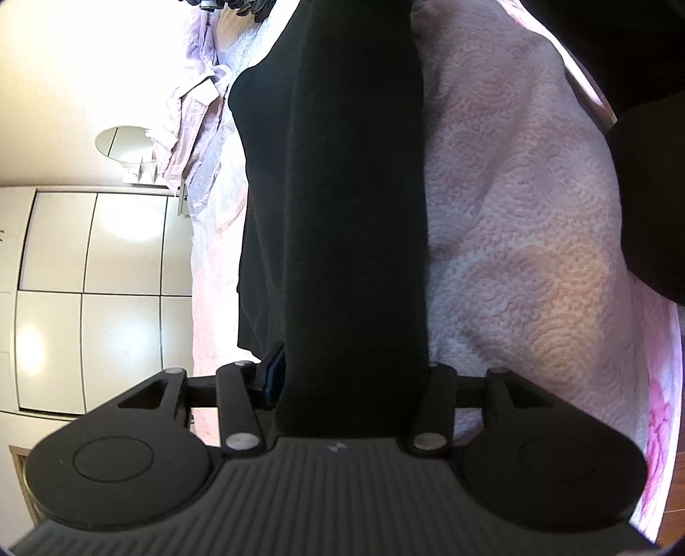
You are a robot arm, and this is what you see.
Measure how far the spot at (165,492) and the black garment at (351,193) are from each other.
Measured point to point, the spot at (165,492) and the black garment at (351,193) are 9.1 cm apart.
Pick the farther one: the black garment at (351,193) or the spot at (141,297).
Of the two, the black garment at (351,193) and the spot at (141,297), the farther is the spot at (141,297).
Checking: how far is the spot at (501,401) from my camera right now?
In this image, the depth of the spot at (501,401) is roughly 7.4 cm.
